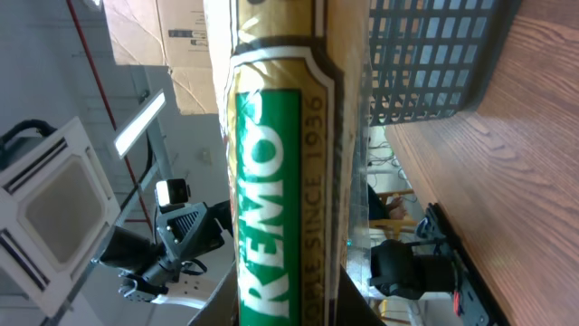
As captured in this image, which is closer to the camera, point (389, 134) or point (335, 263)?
point (335, 263)

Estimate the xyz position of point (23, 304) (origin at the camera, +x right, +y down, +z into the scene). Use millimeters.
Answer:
(-2055, 1113, 2273)

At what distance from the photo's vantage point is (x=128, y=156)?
3690mm

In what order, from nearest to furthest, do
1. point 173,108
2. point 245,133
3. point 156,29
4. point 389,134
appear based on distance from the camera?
point 245,133 → point 156,29 → point 389,134 → point 173,108

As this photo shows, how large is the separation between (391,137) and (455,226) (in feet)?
1.368

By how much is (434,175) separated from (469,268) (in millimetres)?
210

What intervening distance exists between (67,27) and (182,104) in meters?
2.781

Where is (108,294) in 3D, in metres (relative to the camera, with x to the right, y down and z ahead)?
(-2.039, 1.515, 3.316)

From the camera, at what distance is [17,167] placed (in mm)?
1802

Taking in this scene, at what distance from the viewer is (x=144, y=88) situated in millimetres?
3860

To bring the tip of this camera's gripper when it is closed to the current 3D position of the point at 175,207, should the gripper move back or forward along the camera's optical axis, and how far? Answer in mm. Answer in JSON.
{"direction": "forward", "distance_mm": 361}

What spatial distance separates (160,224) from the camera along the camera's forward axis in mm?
401

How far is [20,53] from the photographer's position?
2.349 metres

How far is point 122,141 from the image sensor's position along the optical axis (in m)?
3.007

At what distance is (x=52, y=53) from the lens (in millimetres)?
2636

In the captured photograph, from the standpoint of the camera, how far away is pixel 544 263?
0.362 m

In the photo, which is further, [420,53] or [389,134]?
[389,134]

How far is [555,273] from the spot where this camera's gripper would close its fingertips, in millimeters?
418

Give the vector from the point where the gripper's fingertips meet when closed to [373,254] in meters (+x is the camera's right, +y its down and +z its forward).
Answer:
(0.151, 0.128, 0.418)

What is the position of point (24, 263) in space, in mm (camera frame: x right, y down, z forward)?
(-1646, 642, 1828)

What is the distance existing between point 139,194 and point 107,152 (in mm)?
774

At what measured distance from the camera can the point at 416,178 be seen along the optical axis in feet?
2.416

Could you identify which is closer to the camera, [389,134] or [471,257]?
[471,257]

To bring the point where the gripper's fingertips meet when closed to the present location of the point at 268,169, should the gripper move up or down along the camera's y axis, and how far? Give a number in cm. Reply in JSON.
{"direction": "up", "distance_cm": 3.3}

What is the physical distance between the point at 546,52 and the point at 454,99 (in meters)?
0.124

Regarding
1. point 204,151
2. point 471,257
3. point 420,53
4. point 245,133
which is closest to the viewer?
point 245,133

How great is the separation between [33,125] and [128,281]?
2448 mm
